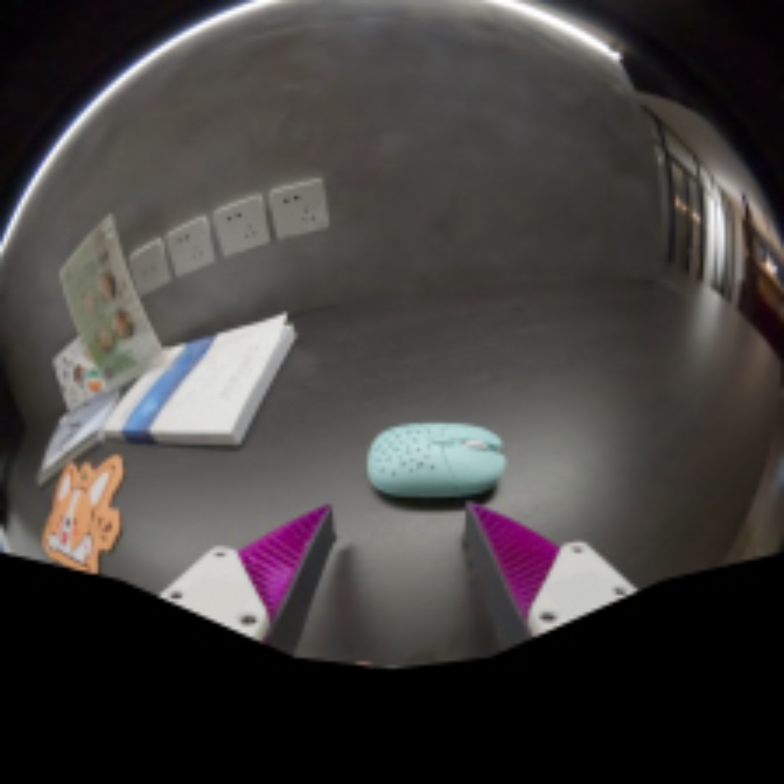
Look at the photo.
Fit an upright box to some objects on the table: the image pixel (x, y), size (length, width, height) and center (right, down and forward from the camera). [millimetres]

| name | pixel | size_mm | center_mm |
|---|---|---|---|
| mint green computer mouse | [411, 460] | [103, 52, 32] | [35, 53, 222] |

